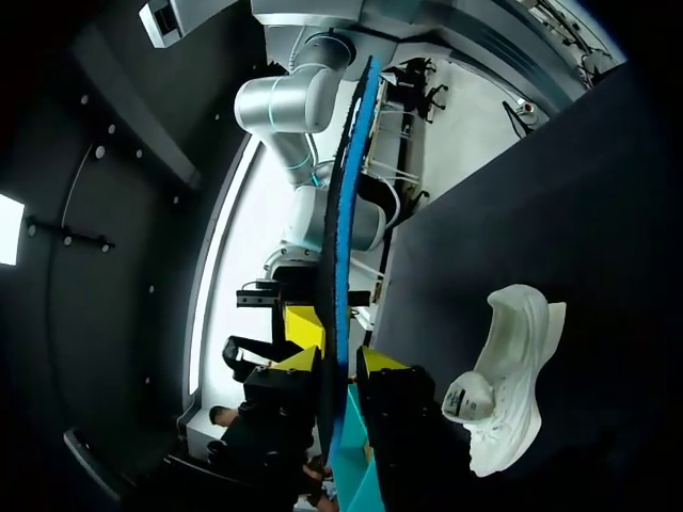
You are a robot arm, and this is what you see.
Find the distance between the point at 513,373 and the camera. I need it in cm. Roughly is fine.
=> Roughly 17 centimeters.
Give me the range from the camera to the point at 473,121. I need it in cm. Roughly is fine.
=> Somewhere near 157 centimeters.
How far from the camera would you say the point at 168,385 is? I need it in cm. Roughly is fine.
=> Approximately 231 centimeters.
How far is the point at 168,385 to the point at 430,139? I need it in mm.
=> Around 5268 millimeters, point to point.
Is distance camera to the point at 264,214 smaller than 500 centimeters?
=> yes
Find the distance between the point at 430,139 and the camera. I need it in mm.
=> 2554 millimeters, roughly.
